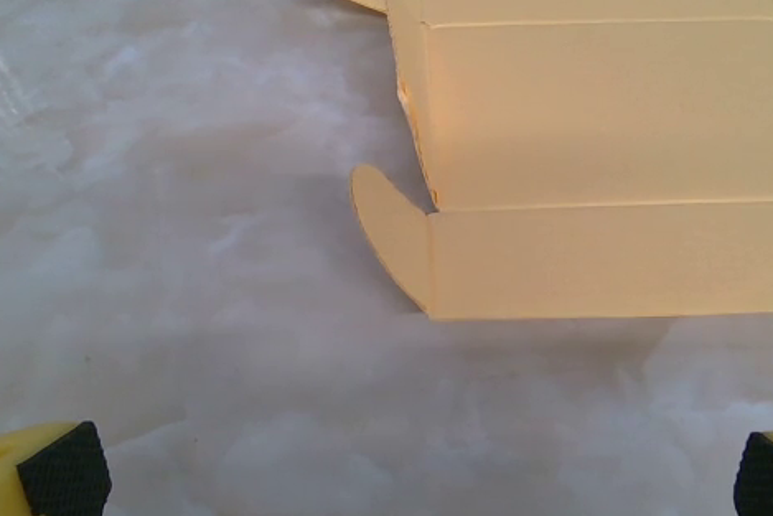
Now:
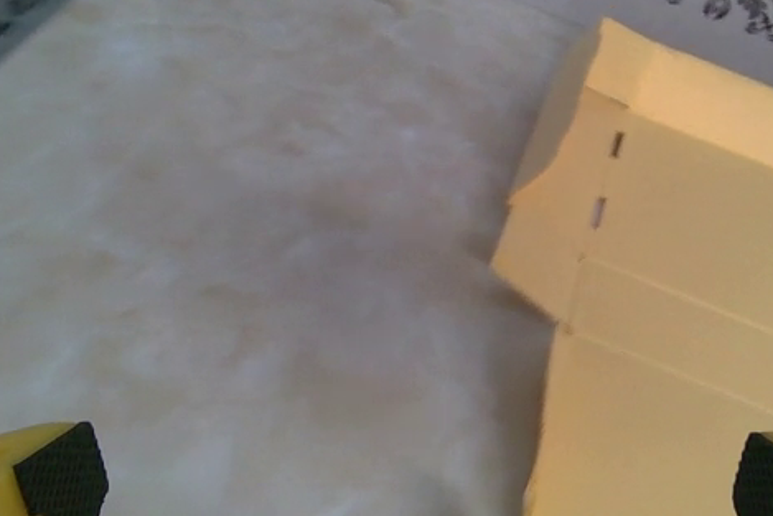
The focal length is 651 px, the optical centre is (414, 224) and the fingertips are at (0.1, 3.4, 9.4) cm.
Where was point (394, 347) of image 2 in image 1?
[247, 95]
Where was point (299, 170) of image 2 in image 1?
[105, 4]
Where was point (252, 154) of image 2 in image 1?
[50, 7]
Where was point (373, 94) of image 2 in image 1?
out of view
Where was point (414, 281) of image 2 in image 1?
[251, 44]
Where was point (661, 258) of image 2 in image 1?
out of view
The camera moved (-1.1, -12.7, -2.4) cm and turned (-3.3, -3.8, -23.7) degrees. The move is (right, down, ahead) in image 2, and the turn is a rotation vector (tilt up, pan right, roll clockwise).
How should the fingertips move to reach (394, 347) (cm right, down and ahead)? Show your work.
Same point in image 1: (247, 95)
Lens distortion: small
Without the rotation = (247, 95) rotated by (3.3, 3.8, 23.7) degrees = (362, 10)
Shift in y = 10 - 347 = -337 px
Pixels from centre = 10 - 224 = -214 px
Depth = (focal length * move down - pixels from centre * move ahead) / shift = (651 * (-12.7) - (-214) * (-2.4)) / (-337) = (-8267.7 - 513.6) / (-337) = -8781.3 / (-337) = 26.1 cm
Right of the camera = (x - centre x) * depth / focal length = (394 - 414) * 26.1 / 651 = -0.8 cm
Down from the camera = (y - centre y) * depth / focal length = (347 - 224) * 26.1 / 651 = 4.9 cm
From the fingertips = (right, down, depth) - fingertips = (-0.8, 4.9, 26.1) - (0.1, 3.4, 9.4) = (-0.9, 1.5, 16.7) cm
Between the fingers? no
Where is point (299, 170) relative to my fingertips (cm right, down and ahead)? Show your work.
Same point in image 1: (105, 4)
Lens distortion: small
Without the rotation = (105, 4) rotated by (3.3, 3.8, 23.7) degrees = (269, -130)
Shift in y = -130 - 170 = -300 px
Pixels from centre = -130 - 224 = -354 px
Depth = (focal length * move down - pixels from centre * move ahead) / shift = (651 * (-12.7) - (-354) * (-2.4)) / (-300) = (-8267.7 - 849.6) / (-300) = -9117.3 / (-300) = 30.4 cm
Right of the camera = (x - centre x) * depth / focal length = (299 - 414) * 30.4 / 651 = -5.4 cm
Down from the camera = (y - centre y) * depth / focal length = (170 - 224) * 30.4 / 651 = -2.5 cm
From the fingertips = (right, down, depth) - fingertips = (-5.4, -2.5, 30.4) - (0.1, 3.4, 9.4) = (-5.5, -5.9, 21.0) cm
Between the fingers? no
